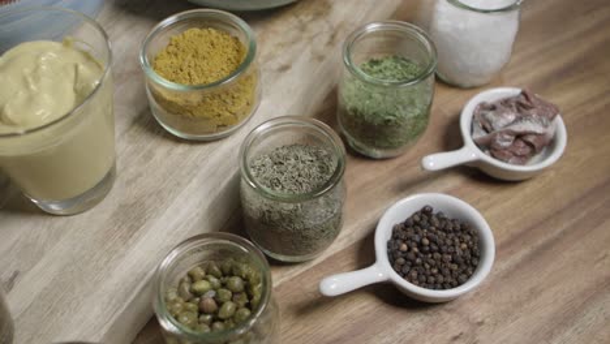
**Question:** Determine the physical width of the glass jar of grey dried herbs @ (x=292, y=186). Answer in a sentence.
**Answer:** It measures about 63 mm.

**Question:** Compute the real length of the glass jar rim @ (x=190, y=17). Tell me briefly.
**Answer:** 78 mm end to end.

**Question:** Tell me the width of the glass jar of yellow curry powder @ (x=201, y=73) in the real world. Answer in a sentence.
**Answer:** My estimate is 85 mm.

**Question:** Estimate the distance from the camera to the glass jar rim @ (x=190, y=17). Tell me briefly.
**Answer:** Roughly 726 mm.

